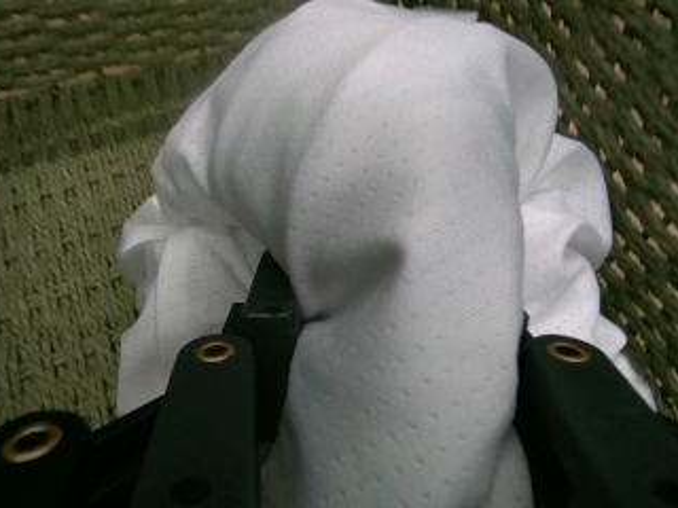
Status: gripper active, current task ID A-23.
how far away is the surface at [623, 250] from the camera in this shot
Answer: Roughly 16.6 cm
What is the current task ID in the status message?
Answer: The current task ID is A-23.
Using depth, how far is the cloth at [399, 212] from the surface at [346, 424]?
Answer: Roughly 3.3 cm
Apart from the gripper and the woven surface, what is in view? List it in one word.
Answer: Fabric
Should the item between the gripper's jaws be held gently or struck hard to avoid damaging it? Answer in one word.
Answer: Gently
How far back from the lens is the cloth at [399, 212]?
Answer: Roughly 7.2 cm
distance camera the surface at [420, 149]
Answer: Roughly 7.4 cm
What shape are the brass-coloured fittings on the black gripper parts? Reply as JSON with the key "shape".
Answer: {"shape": "round"}
